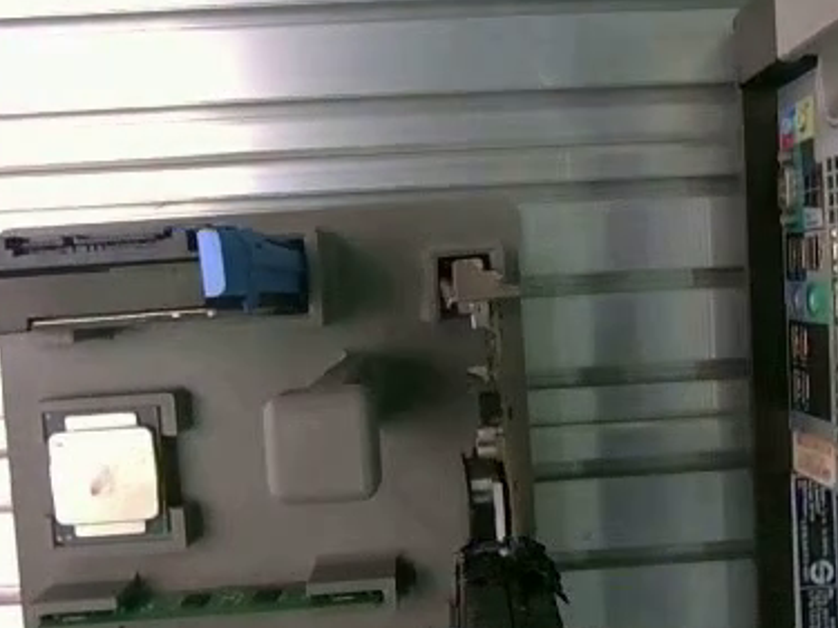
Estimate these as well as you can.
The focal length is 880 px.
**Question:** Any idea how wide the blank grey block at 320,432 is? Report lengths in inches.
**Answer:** 1.1 in.

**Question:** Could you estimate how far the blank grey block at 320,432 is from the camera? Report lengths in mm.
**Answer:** 230 mm.

